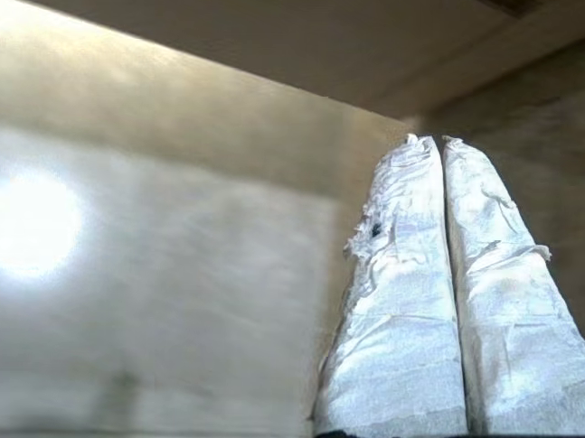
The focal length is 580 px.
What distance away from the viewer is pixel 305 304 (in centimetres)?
86.6

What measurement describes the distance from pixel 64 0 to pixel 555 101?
44.7 centimetres

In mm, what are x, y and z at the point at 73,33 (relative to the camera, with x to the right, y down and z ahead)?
(-260, -225, 745)

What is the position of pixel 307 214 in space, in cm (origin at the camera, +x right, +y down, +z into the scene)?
(2.5, -0.8, 87.1)

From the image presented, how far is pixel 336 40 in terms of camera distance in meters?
0.547

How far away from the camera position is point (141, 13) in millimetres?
551

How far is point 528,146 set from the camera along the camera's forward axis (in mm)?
502

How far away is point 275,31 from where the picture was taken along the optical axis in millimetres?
546

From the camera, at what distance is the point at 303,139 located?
0.892 meters

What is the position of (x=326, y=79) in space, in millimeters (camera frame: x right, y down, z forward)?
(38, -152, 633)

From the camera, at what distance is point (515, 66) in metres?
0.534

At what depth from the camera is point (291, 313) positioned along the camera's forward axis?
33.75 inches

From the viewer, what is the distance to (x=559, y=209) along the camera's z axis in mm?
458
